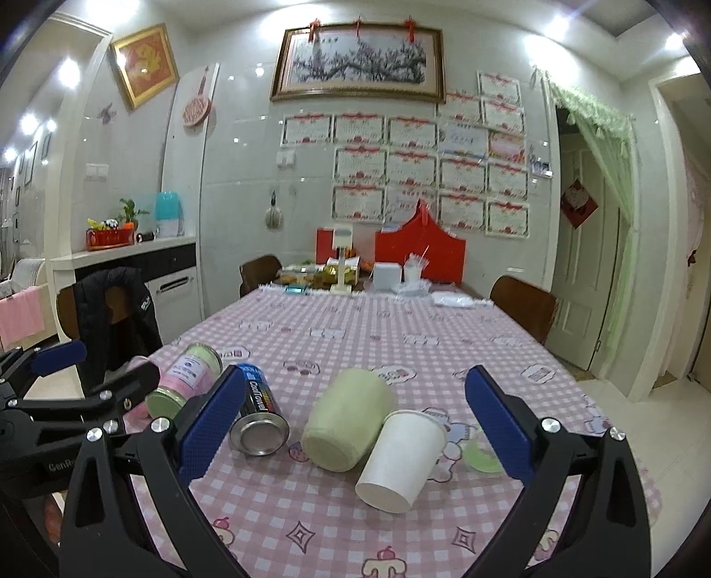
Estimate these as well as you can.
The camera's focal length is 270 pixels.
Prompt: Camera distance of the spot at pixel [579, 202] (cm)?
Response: The spot at pixel [579, 202] sits about 163.4 cm away.

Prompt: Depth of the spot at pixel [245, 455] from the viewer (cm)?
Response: 25.4 cm or so.

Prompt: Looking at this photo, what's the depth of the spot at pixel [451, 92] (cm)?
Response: Approximately 116.0 cm.

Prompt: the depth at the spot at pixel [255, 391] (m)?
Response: The depth is 0.278 m.

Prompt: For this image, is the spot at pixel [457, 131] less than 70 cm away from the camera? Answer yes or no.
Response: no

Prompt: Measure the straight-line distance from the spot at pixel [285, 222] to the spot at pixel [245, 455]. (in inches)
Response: Approximately 52.4 in.

